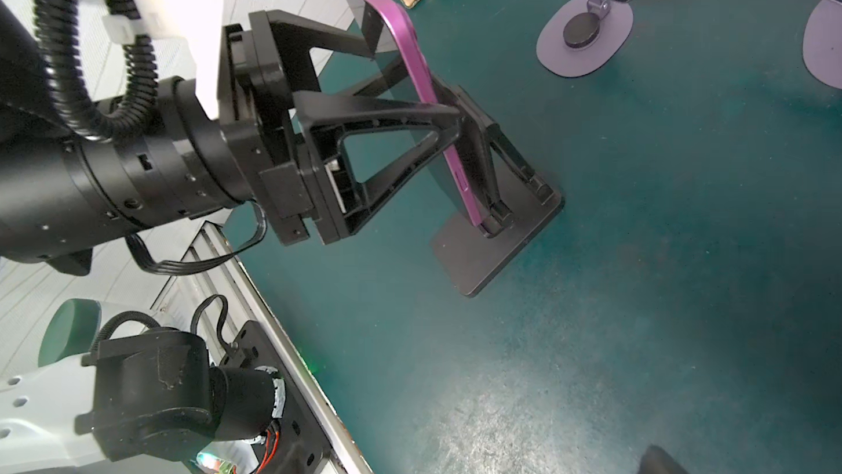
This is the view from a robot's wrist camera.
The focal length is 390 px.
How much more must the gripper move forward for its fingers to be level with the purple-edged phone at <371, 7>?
~0.137 meters
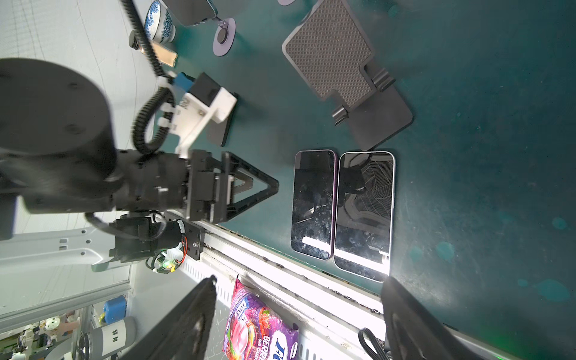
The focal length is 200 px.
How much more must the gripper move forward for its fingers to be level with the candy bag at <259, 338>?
~0.113 meters
